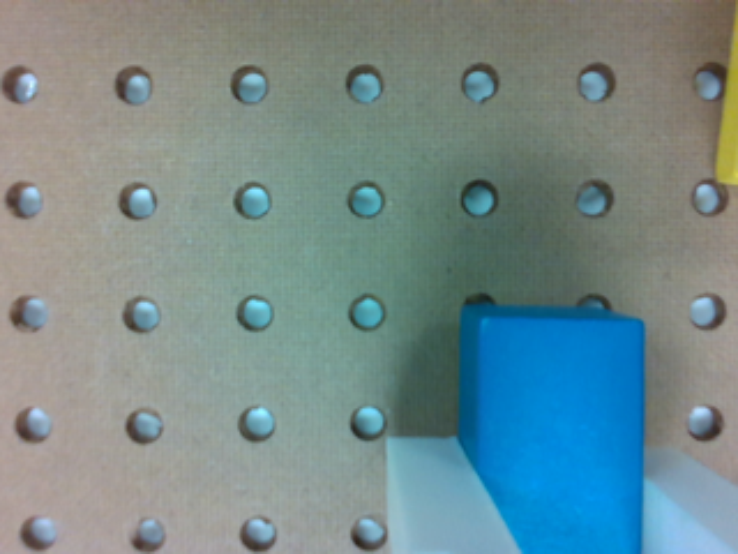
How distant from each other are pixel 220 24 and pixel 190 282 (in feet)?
0.187

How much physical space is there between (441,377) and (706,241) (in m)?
0.066

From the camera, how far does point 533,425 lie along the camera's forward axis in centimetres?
12.1

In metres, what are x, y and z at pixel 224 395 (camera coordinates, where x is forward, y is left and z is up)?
(0.160, 0.033, -0.027)

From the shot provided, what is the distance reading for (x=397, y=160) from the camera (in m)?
0.157

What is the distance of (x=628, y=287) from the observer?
0.158m

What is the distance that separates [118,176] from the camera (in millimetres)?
157

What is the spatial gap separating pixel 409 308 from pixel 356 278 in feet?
0.045

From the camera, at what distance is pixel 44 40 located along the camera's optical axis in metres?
0.156

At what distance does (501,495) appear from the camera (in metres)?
0.121

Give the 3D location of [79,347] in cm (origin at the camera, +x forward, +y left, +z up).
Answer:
(16.0, 6.5, -1.6)

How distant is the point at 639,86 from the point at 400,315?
0.072 meters

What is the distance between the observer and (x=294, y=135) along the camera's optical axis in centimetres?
15.7

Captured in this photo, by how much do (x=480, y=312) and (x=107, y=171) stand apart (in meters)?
0.088

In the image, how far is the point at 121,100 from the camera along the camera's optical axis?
15.6 cm

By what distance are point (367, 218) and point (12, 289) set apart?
0.265 feet

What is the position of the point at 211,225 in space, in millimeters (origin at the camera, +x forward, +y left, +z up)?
(158, 36, 11)

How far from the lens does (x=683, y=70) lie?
6.13 inches
